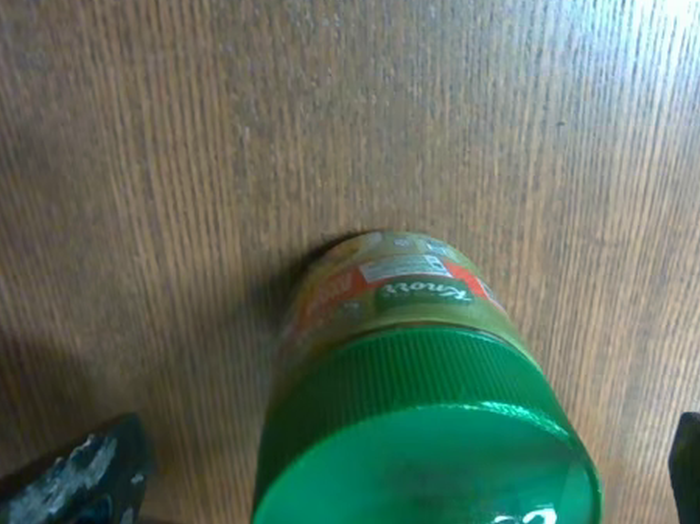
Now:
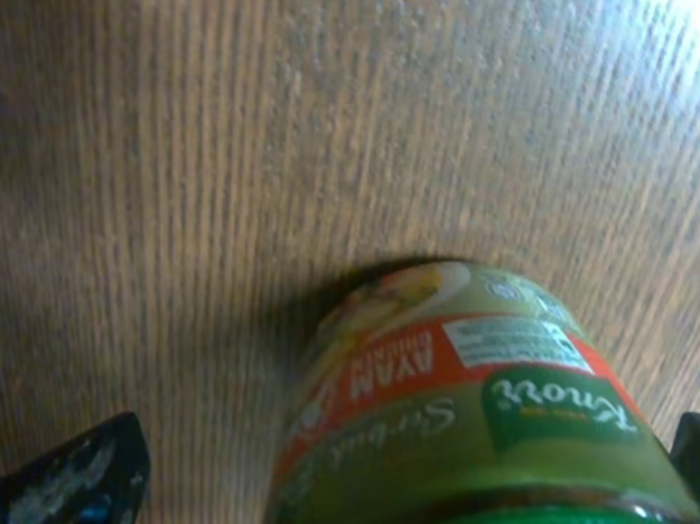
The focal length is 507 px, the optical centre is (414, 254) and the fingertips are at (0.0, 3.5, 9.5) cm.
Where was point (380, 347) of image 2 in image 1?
[322, 286]
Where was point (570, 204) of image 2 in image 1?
[445, 180]
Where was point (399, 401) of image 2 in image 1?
[332, 307]
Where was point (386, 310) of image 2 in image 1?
[327, 266]
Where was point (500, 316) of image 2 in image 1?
[395, 255]
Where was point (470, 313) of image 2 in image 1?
[376, 257]
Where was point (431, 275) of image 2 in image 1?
[356, 242]
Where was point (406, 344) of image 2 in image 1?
[337, 280]
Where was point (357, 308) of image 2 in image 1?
[312, 273]
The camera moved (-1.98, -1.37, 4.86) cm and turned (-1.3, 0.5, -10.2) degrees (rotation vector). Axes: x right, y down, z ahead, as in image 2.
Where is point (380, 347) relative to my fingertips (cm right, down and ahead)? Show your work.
Same point in image 1: (322, 286)
Lens distortion: small
Without the rotation = (322, 286) rotated by (1.3, -0.5, 10.2) degrees = (314, 257)
Shift in y = 257 − 347 = -90 px
Pixels from centre = 257 − 254 = 3 px
Depth = (focal length × move down − pixels from centre × move ahead) ÷ shift = (507 × (-1.37) − 3 × 4.86) ÷ (-90) = (-694.59 − 14.58) ÷ (-90) = -709.17 ÷ (-90) = 7.9 cm
Right of the camera = (x − centre x) × depth ÷ focal length = (380 − 414) × 7.9 ÷ 507 = -0.5 cm
Down from the camera = (y − centre y) × depth ÷ focal length = (347 − 254) × 7.9 ÷ 507 = 1.4 cm
Offset = (right, down, depth) − fingertips = (-0.5, 1.4, 7.9) − (0.0, 3.5, 9.5) = (-0.5, -2.1, -1.6) cm
Would the fingertips close on that exact spot? no
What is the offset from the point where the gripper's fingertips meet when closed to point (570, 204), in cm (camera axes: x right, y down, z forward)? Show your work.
Same point in image 1: (445, 180)
Lens distortion: small
Without the rotation = (445, 180) rotated by (1.3, -0.5, 10.2) degrees = (454, 175)
Shift in x = 454 − 570 = -116 px
Pixels from centre = 454 − 414 = 40 px
Depth = (focal length × move right − pixels from centre × move ahead) ÷ shift = (507 × (-1.98) − 40 × 4.86) ÷ (-116) = (-1003.86 − 194.4) ÷ (-116) = -1198.26 ÷ (-116) = 10.3 cm
Right of the camera = (x − centre x) × depth ÷ focal length = (570 − 414) × 10.3 ÷ 507 = 3.2 cm
Down from the camera = (y − centre y) × depth ÷ focal length = (204 − 254) × 10.3 ÷ 507 = -1.0 cm
Offset = (right, down, depth) − fingertips = (3.2, -1.0, 10.3) − (0.0, 3.5, 9.5) = (3.2, -4.5, 0.8) cm
Would the fingertips close on that exact spot? no
